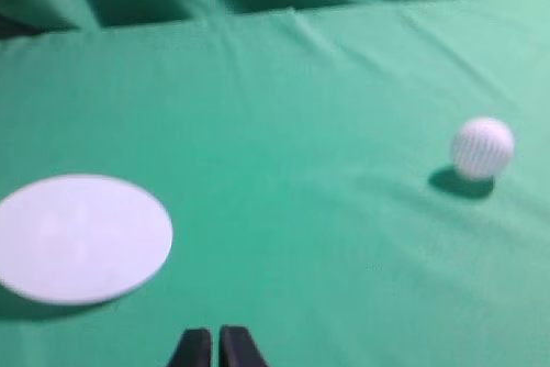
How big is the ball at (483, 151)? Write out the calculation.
True size ~ 4.1 cm
Opposite edges: (483, 118), (483, 179)
Size in the image = 179 - 118 = 61 px
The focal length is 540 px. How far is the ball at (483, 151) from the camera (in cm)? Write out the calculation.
Distance = focal length * true size / size in the image = 540 * 4.1 / 61 = 36.3 cm
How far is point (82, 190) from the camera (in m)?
0.38
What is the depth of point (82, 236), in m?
0.34
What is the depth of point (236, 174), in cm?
40.3
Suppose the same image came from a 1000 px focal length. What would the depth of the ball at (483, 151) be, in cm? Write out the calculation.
Distance = focal length * true size / size in the image = 1000 * 4.1 / 61 = 67.2 cm
